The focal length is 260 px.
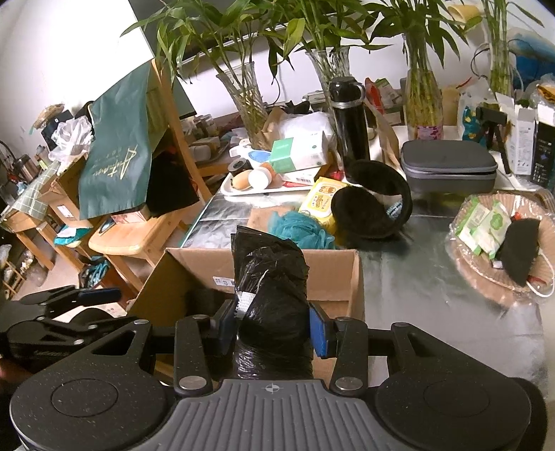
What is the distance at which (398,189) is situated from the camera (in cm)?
44.4

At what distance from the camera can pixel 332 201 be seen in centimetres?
48.6

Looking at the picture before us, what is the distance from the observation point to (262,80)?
1.139 meters

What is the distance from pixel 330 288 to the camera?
293 mm

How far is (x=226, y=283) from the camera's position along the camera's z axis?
1.146 ft

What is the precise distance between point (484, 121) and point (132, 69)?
1.611 m

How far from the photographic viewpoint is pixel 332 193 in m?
0.518

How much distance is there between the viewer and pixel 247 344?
0.360ft

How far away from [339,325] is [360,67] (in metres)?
1.123

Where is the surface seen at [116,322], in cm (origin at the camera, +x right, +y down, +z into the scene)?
(-14.2, 8.3, 19.2)

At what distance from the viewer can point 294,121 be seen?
728 mm

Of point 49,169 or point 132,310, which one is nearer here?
point 132,310

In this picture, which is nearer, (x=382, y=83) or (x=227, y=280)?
(x=227, y=280)

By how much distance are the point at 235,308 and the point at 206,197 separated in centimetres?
97.7

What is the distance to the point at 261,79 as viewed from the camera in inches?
44.55

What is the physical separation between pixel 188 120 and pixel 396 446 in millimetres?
1463

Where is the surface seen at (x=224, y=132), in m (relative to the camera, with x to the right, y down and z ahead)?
(-0.262, -0.471, 1.270)

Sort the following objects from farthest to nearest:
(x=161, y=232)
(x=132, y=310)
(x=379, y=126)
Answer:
1. (x=161, y=232)
2. (x=379, y=126)
3. (x=132, y=310)

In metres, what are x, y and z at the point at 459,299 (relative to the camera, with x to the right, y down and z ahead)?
(0.285, 0.109, 0.332)

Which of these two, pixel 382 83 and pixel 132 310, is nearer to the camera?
pixel 132 310

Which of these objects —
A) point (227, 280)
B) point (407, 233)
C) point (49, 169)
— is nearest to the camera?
point (227, 280)

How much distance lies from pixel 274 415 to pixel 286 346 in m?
0.067

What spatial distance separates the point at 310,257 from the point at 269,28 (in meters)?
0.618
